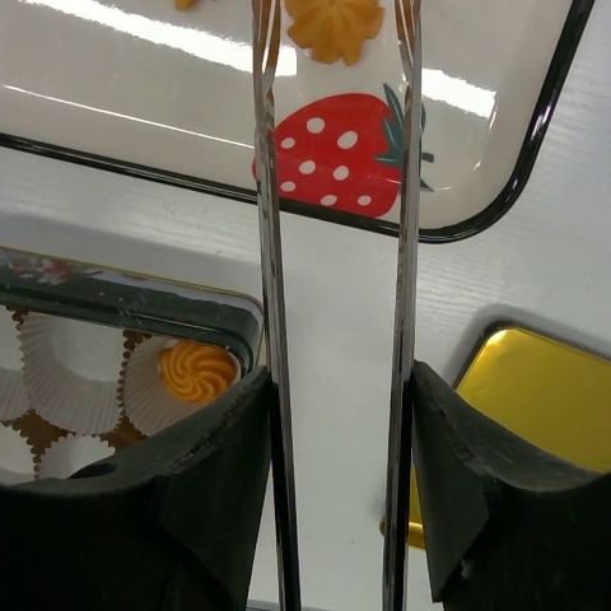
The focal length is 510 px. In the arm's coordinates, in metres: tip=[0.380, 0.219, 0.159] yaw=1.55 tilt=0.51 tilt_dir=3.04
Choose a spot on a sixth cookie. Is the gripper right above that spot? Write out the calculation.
Sixth cookie: at (200, 369)
Spot straight below the gripper: (339, 259)
Error right in the image ≈ -0.078 m
Error up in the image ≈ -0.057 m
Image right, in the arm's axes = (cos(yaw), sin(yaw)) = (cos(1.55), sin(1.55)) = (0.021, 1.000)
Image up, in the arm's axes = (-sin(yaw), cos(yaw)) = (-1.000, 0.021)
Move = error right * image right + error up * image up = -0.078 * (0.021, 1.000) + (-0.057) * (-1.000, 0.021) = (0.055, -0.079) m
New position = tip + move = (0.380, 0.219) + (0.055, -0.079) = (0.435, 0.140) m
Distance to move = sqrt(0.055^2 + (-0.079)^2) = 0.096 m
Lined up (within 0.02 m)? 0.096 >= 0.02, so no
